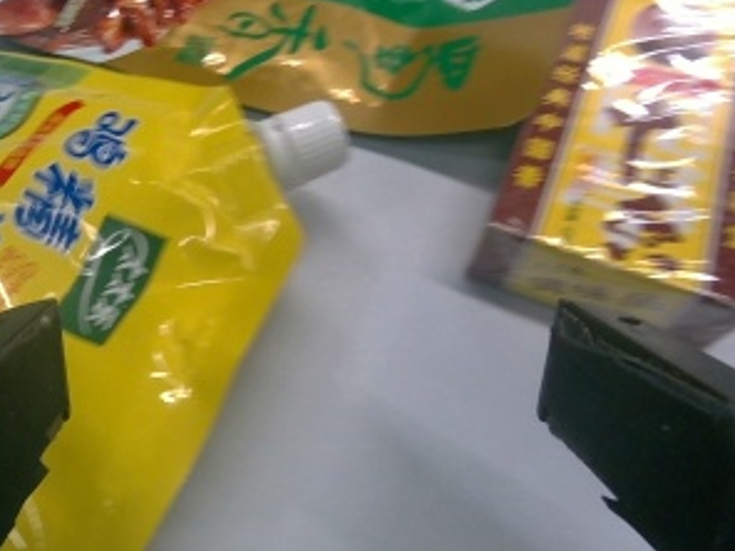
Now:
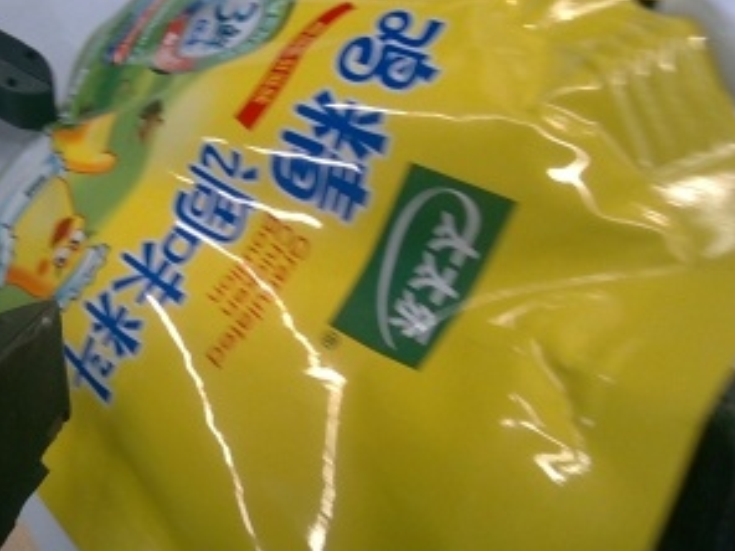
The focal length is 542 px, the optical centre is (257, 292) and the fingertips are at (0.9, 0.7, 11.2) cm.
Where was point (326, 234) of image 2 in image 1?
[50, 260]
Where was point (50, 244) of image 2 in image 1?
out of view
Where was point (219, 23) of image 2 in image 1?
out of view
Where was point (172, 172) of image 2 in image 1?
out of view
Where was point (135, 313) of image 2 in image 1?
out of view
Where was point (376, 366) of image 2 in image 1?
[75, 340]
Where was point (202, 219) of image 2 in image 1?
out of view
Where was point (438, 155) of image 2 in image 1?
[126, 208]
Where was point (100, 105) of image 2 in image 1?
out of view
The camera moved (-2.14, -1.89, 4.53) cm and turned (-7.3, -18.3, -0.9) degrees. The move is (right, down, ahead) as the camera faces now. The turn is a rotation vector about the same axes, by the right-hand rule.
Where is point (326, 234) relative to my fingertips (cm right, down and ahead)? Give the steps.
Match in image 1: (50, 260)
Lens distortion: small
Corrected for the turn = (50, 260) rotated by (7.3, 18.3, 0.9) degrees = (232, 192)
Shift in x = 232 − 326 = -94 px
Pixels from centre = 232 − 257 = -25 px
Depth = (focal length × move right − pixels from centre × move ahead) ÷ shift = (542 × (-2.14) − (-25) × 4.53) ÷ (-94) = (-1159.88 − (-113.25)) ÷ (-94) = -1046.63 ÷ (-94) = 11.1 cm
Right of the camera = (x − centre x) × depth ÷ focal length = (326 − 257) × 11.1 ÷ 542 = 1.4 cm
Down from the camera = (y − centre y) × depth ÷ focal length = (234 − 292) × 11.1 ÷ 542 = -1.2 cm
Offset = (right, down, depth) − fingertips = (1.4, -1.2, 11.1) − (0.9, 0.7, 11.2) = (0.5, -1.9, -0.1) cm
Between the fingers? maybe
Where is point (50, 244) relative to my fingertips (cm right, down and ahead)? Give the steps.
Match in image 1: out of view, so can't triangulate
Depth ≈ 12.9 cm
Right of the camera = (x − centre x) × depth ÷ focal length = (50 − 257) × 12.9 ÷ 542 = -4.9 cm
Down from the camera = (y − centre y) × depth ÷ focal length = (244 − 292) × 12.9 ÷ 542 = -1.1 cm
Offset = (right, down, depth) − fingertips = (-4.9, -1.1, 12.9) − (0.9, 0.7, 11.2) = (-5.8, -1.8, 1.7) cm
Between the fingers? no
